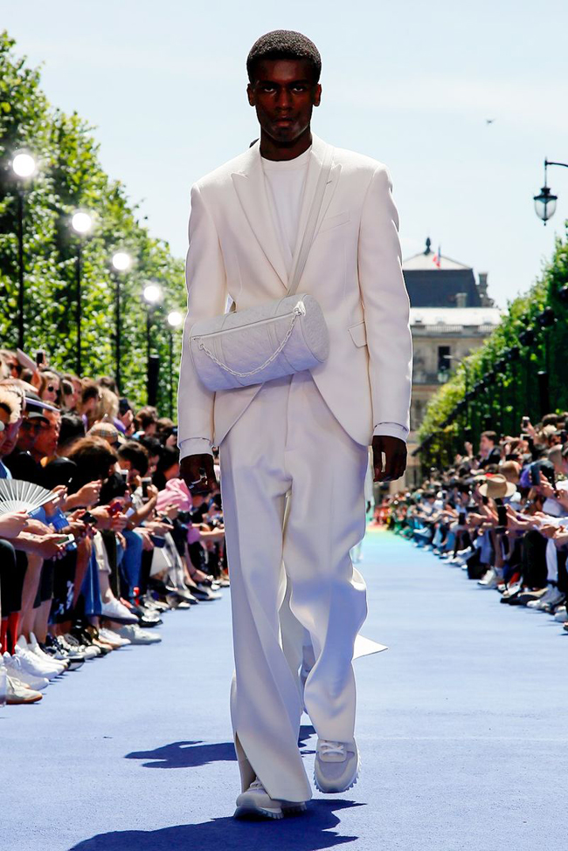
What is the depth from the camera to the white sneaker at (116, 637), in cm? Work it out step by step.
Edges: (98, 630), (130, 644)
True size parallel to the image plane ≈ 28.2 cm
Size in the image = √((130 - 98)² + (644 - 630)²) = 35 px
Focal length ≈ 1730 px
Depth = focal length · true size / size in the image = 1730 · 28.2 / 35 = 1393.9 cm
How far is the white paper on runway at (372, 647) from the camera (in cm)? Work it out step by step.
Edges: (353, 656), (387, 646)
True size parallel to the image plane ≈ 13.8 cm
Size in the image = √((387 - 353)² + (656 - 646)²) = 35 px
Depth = focal length · true size / size in the image = 1730 · 13.8 / 35 = 682.1 cm
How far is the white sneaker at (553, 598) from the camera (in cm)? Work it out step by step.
Edges: (553, 586), (553, 611)
True size parallel to the image plane ≈ 28.0 cm
Size in the image = 611 - 586 = 25 px
Depth = focal length · true size / size in the image = 1730 · 28.0 / 25 = 1937.6 cm
